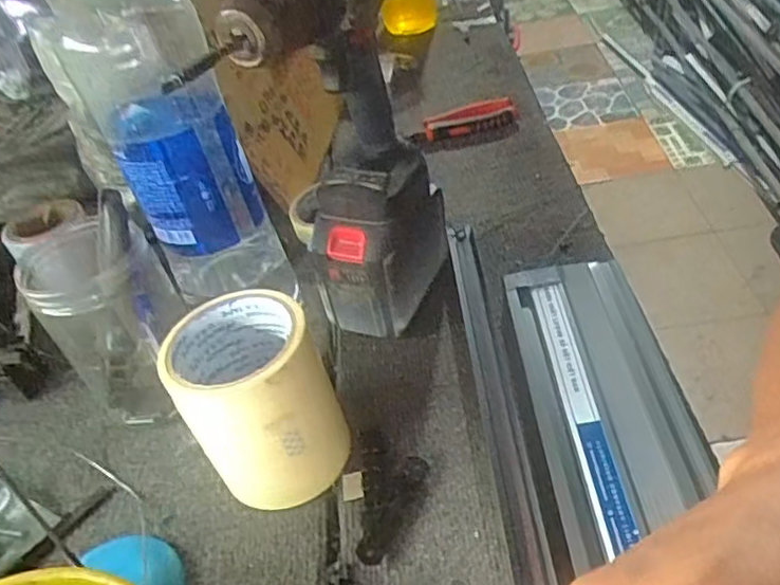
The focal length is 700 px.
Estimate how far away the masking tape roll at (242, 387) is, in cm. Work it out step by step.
Opposite edges: (212, 299), (293, 508)
Real size ≈ 15.1 cm
Size in the image = √((293 - 212)² + (508 - 299)²) = 224 px
Distance from the camera = focal length · real size / size in the image = 700 · 15.1 / 224 = 47.2 cm
